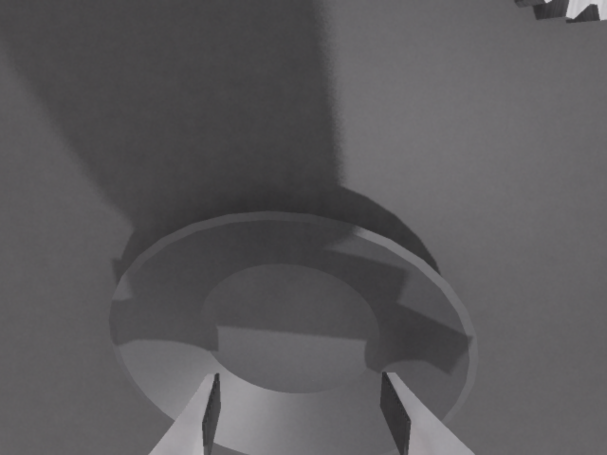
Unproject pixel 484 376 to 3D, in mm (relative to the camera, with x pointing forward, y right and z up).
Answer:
(161, 84, -71)

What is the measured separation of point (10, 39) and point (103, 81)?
3.1 cm

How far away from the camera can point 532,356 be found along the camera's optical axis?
15.3 centimetres

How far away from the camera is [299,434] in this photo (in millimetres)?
170

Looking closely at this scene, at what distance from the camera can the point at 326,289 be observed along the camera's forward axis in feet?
0.446

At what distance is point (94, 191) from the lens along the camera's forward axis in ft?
0.406

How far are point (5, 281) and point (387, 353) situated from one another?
0.187 metres

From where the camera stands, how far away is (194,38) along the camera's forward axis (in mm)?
97

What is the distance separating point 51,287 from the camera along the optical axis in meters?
0.150

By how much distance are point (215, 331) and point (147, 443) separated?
133 mm

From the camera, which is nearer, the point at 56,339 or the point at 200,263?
the point at 200,263

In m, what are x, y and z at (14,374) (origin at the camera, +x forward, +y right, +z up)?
(0.188, -0.178, -0.091)

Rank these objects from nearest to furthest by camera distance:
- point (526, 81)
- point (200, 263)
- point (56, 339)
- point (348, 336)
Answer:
point (526, 81) → point (200, 263) → point (348, 336) → point (56, 339)

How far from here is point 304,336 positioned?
0.150 metres

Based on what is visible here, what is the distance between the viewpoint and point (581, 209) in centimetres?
11.8

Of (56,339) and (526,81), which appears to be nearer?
(526,81)

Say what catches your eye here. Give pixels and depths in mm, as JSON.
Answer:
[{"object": "plate", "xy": [291, 331], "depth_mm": 149}]

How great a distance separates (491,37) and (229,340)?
0.151 metres
